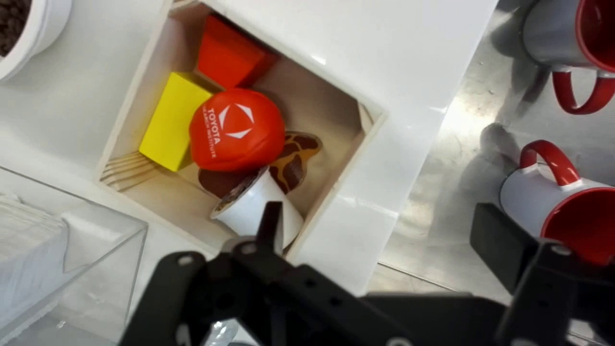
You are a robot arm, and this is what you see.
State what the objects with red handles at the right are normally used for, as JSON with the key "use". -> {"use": "drinking hot beverages"}
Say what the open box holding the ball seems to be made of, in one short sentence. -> It seems to be made of light-coloured wood.
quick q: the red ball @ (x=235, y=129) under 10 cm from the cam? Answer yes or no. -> No
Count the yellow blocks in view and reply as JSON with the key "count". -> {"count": 1}
